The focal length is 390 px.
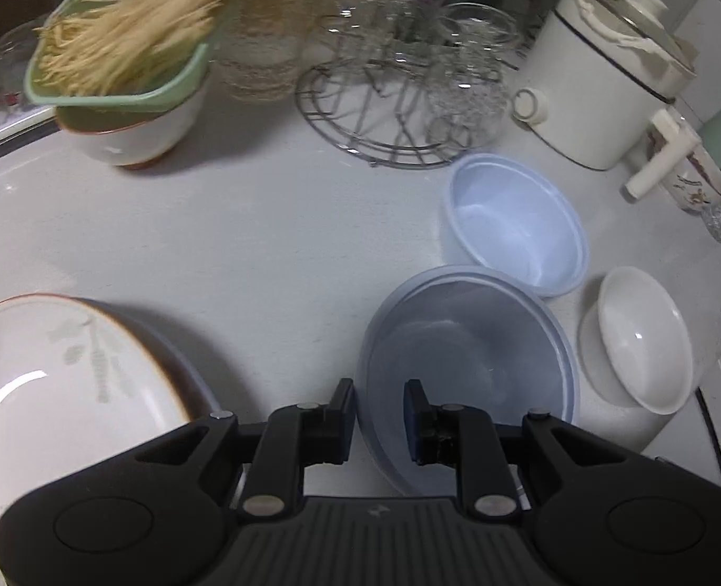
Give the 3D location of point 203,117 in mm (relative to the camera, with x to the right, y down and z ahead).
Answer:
(-134, -147, 290)

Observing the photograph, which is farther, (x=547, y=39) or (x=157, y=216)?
(x=547, y=39)

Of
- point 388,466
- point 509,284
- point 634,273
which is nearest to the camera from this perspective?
point 388,466

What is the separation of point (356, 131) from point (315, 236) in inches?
4.61

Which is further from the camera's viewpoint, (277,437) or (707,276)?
(707,276)

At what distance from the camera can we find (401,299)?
17.9cm

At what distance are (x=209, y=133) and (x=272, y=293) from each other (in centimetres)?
15.3

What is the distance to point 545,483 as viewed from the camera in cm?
7.2

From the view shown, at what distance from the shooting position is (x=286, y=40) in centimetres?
27.0

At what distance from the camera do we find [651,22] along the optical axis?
0.241m

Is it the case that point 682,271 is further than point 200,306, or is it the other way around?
point 682,271

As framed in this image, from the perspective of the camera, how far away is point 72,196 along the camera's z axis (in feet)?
0.757

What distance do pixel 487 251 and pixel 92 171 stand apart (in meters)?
0.315

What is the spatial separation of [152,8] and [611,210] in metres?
0.448

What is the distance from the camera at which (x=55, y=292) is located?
199 mm

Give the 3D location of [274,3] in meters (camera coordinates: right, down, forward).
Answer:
(-0.069, -0.222, 0.237)

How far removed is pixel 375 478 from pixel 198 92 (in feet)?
0.842

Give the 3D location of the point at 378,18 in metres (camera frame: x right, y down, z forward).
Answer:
(0.013, -0.234, 0.277)

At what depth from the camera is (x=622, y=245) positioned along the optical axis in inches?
13.35

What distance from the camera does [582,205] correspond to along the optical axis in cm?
34.9

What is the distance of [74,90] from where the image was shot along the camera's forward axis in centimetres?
17.2

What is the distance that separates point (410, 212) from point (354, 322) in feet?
0.333

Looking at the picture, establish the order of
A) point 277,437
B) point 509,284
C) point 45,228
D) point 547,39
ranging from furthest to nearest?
point 547,39 → point 45,228 → point 509,284 → point 277,437
